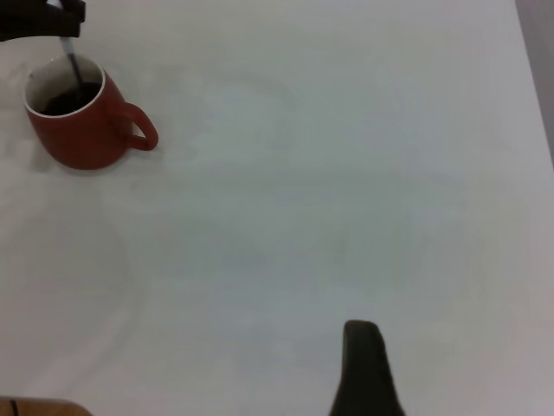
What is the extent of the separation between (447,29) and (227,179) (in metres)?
0.350

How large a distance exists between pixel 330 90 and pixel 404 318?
282mm

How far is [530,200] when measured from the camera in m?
0.546

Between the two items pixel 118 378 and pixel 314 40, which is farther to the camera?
pixel 314 40

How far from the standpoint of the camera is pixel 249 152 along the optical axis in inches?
22.77

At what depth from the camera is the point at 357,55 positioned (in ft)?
2.129

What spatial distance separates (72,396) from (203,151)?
10.81 inches

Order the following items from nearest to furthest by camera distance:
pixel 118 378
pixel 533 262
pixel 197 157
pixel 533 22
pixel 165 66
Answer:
pixel 118 378 → pixel 533 262 → pixel 197 157 → pixel 165 66 → pixel 533 22

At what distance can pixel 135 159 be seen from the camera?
0.575 meters

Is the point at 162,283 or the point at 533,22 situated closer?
the point at 162,283

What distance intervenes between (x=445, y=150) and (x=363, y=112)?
10.0cm

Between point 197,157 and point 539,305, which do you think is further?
point 197,157

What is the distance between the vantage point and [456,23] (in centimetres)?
67.4

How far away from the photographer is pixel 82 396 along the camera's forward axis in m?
0.455

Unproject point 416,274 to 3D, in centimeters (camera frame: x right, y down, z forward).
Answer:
(13.8, 5.9, 50.7)

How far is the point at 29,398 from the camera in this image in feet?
1.493

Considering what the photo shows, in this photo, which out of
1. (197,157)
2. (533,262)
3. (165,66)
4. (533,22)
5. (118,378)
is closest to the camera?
(118,378)

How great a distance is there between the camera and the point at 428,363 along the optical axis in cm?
46.5

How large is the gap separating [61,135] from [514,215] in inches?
17.96

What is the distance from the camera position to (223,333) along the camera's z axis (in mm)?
480

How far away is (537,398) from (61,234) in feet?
1.523

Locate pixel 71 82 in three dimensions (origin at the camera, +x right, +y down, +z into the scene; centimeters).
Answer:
(-21.4, -13.8, 56.5)

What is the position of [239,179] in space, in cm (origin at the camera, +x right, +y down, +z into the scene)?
(-3.5, -3.5, 56.1)
